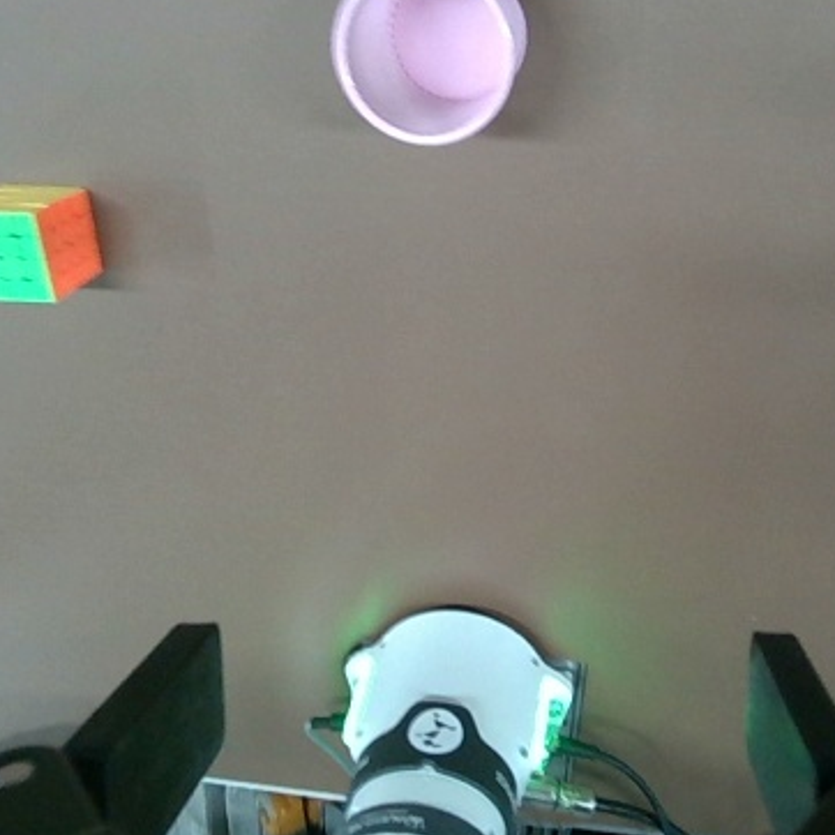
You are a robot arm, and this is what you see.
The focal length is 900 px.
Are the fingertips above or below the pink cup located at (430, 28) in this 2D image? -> below
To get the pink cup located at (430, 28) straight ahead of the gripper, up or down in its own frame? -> up
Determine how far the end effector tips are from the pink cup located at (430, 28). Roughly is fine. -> 0.44 meters
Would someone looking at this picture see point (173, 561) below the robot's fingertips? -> no
